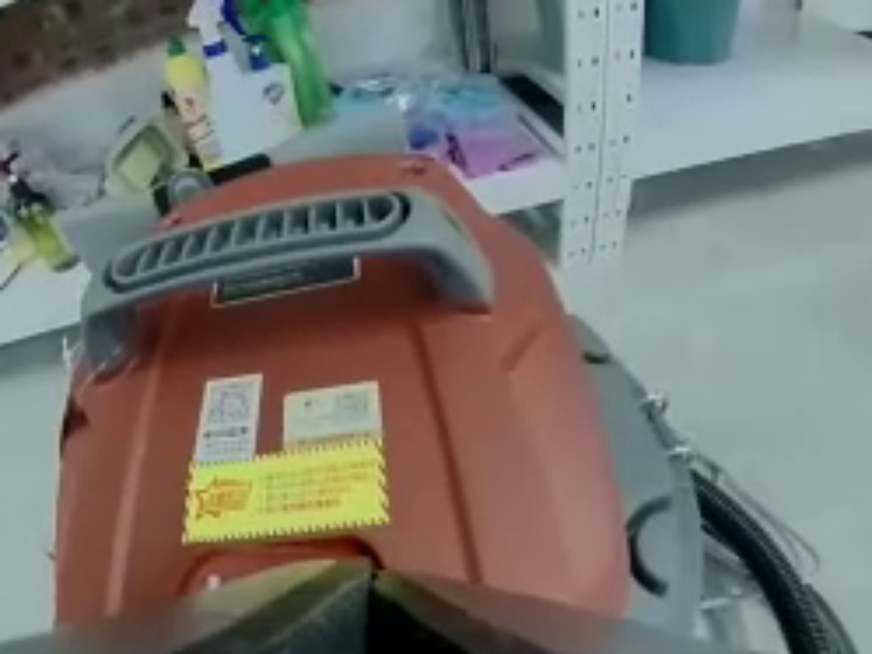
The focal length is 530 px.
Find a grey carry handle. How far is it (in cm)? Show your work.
Pixel: (309, 243)
Edges: (85, 303), (472, 239)
Size in pixels = sqrt((472 - 85)^2 + (303 - 239)^2) = 392 px
Real size ≈ 12.8 cm
Depth = focal length * real size / size in pixels = 530 * 12.8 / 392 = 17.3 cm
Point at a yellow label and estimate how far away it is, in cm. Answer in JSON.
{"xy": [327, 484], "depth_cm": 14.3}
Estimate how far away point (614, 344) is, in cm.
68.5
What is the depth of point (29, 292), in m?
0.739
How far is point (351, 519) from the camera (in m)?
0.135
